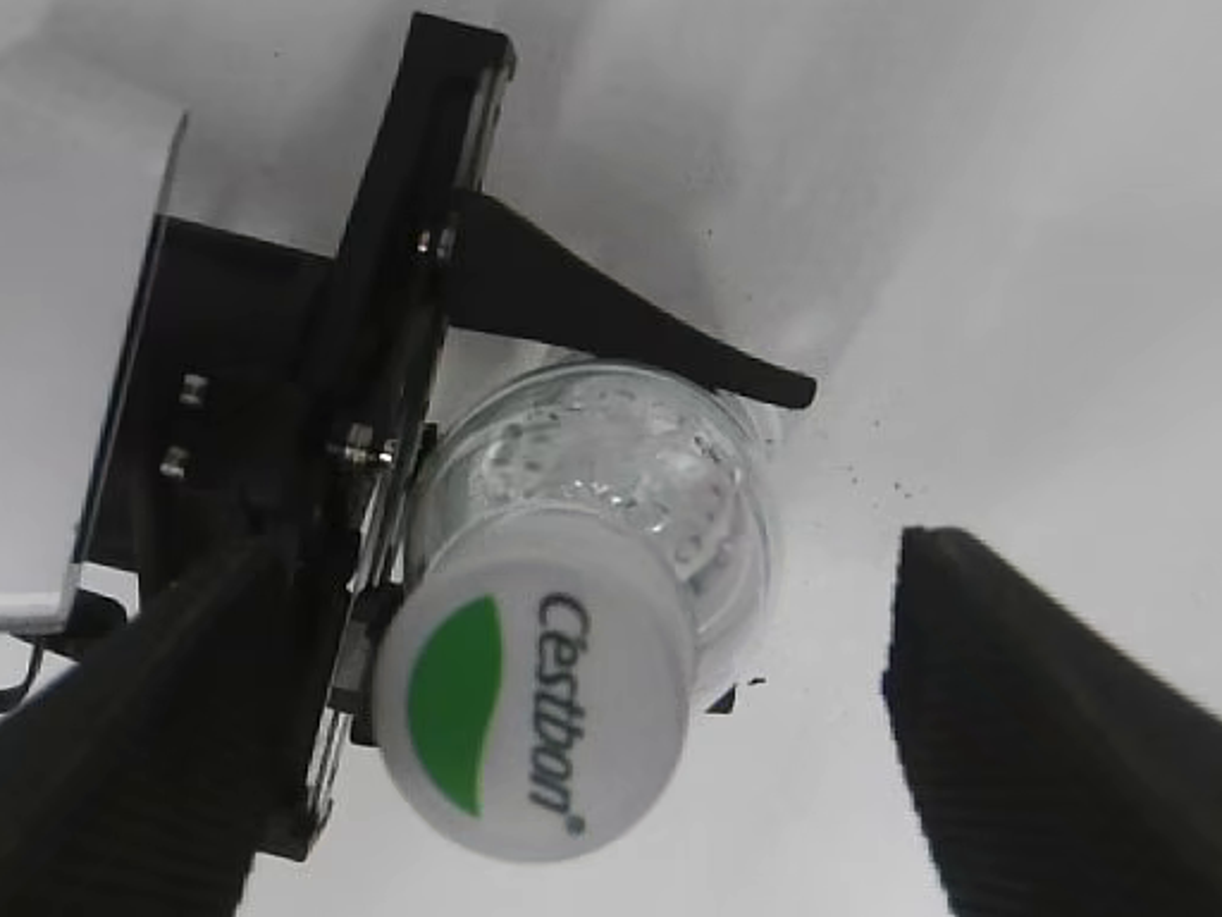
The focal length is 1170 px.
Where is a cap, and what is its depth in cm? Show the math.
Pixel: (538, 657)
Edge pixels: (511, 857), (554, 511)
Apparent size = sqrt((554 - 511)^2 + (857 - 511)^2) = 349 px
Physical size: about 3.2 cm
Distance from the camera = focal length * physical size / apparent size = 1170 * 3.2 / 349 = 10.7 cm
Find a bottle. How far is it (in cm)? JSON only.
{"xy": [590, 545], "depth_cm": 11.3}
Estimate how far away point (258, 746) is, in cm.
11.2
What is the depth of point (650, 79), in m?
0.265
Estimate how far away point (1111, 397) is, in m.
0.263
